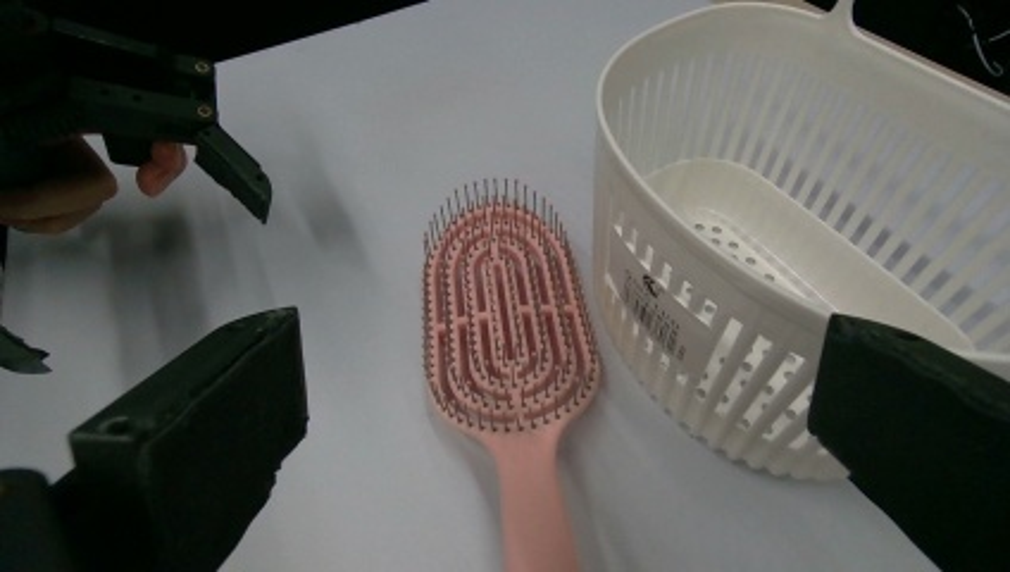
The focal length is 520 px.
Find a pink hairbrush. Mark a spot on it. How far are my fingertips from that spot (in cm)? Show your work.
Where the fingertips would meet: at (545, 316), depth ≈ 11.2 cm
Pink hairbrush: at (510, 344), depth ≈ 21.7 cm
Forward = object depth - fingertip depth = 21.7 - 11.2 = 10.5 cm
Right of the fingertips ≈ -0.6 cm
Down from the fingertips ≈ 1.8 cm
Total distance = sqrt(forward^2 + right^2 + down^2) = sqrt(10.5^2 + (-0.6)^2 + 1.8^2) = 10.7 cm
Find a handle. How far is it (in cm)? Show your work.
Position in the image: (537, 539)
Edges: (502, 508), (563, 502)
Span in pixels = sqrt((563 - 502)^2 + (508 - 502)^2) = 61 px
Actual span ≈ 2.0 cm
Distance from the camera = focal length * actual span / span in pixels = 520 * 2.0 / 61 = 17.0 cm
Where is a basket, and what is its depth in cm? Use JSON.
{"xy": [801, 199], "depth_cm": 22.5}
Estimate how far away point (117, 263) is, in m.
0.283
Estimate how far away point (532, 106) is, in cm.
33.9
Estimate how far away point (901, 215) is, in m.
0.189
